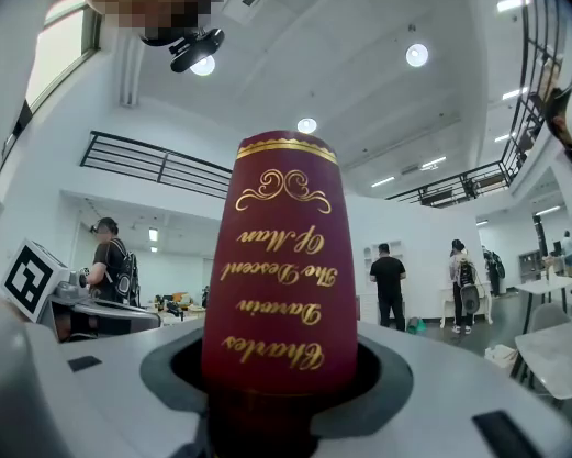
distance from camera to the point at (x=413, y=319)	2.7 m.
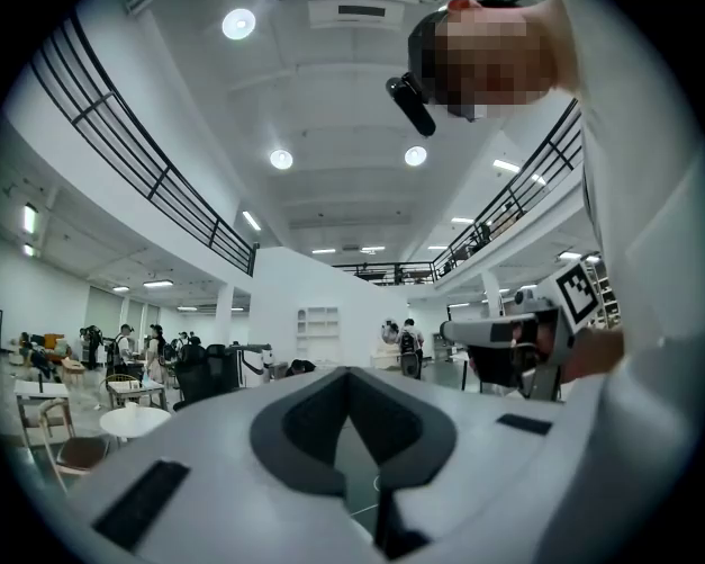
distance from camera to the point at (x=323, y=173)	4.7 m.
